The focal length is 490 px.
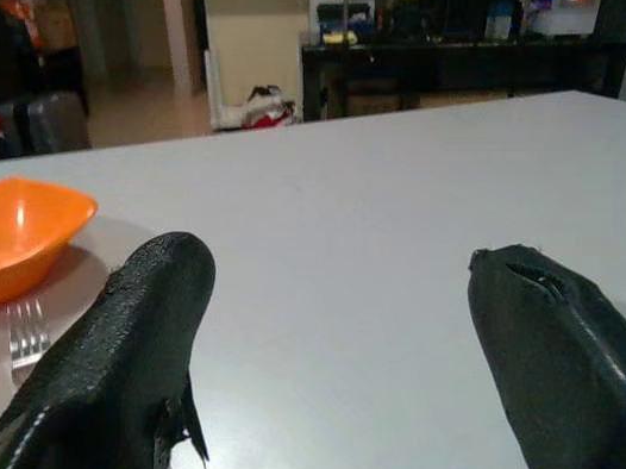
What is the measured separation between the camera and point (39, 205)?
0.426 m

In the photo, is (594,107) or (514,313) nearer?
(514,313)

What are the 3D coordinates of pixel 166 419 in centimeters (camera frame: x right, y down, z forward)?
(-2.2, 2.8, 7.3)

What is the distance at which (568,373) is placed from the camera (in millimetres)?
70

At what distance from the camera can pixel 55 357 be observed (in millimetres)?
63

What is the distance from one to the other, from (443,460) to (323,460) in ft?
0.190

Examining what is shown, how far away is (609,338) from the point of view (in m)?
0.067

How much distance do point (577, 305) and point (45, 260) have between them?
0.374 m

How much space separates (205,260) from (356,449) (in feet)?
0.602

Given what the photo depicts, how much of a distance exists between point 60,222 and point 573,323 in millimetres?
428

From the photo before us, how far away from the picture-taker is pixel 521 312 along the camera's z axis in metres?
0.082

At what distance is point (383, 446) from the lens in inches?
9.70

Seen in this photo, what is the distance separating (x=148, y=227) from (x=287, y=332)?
217mm

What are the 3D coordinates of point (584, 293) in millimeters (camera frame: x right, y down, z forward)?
(41, 9, 75)

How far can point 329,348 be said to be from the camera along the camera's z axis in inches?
12.36

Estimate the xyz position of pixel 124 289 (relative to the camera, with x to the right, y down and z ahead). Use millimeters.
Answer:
(-29, 8, 73)

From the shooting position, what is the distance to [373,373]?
292 millimetres

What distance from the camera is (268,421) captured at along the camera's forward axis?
261mm
